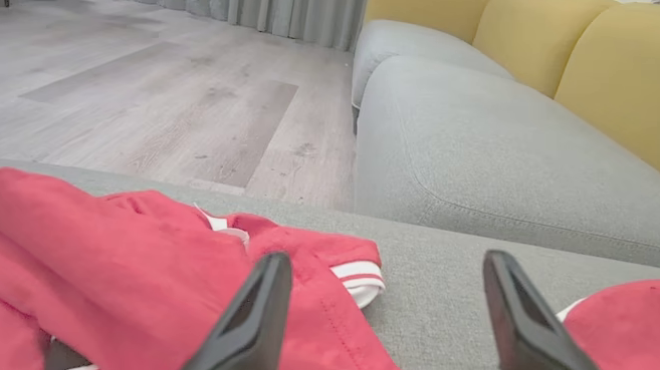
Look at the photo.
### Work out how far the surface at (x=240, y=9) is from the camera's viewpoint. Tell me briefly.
Depth: 348.8 cm.

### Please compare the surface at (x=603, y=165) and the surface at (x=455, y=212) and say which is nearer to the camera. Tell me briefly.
That would be the surface at (x=455, y=212).

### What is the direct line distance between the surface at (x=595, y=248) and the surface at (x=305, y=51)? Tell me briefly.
That's roughly 272.1 cm.

